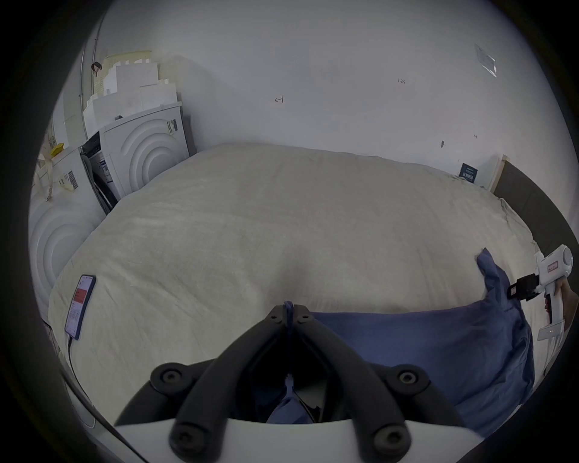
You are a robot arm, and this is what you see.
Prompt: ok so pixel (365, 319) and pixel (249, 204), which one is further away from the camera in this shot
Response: pixel (249, 204)

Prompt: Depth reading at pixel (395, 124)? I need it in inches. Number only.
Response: 27.0

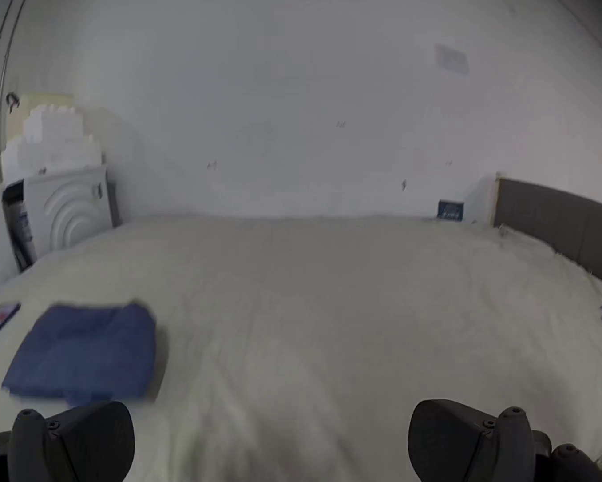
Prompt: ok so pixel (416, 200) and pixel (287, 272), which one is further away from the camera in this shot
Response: pixel (416, 200)

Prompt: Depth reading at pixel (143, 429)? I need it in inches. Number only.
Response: 6.3

